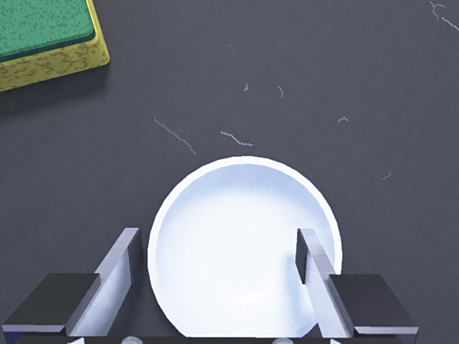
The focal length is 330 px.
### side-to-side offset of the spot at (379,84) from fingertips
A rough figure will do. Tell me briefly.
Estimate: 3 inches right.

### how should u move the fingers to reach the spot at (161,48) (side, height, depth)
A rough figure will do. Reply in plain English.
1 inch left, 3 inches up and 2 inches forward to reach the spot at (161,48).

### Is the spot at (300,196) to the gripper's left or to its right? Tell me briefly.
Right, as far as I can tell.

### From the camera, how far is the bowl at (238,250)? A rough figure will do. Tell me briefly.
That's 6 inches.

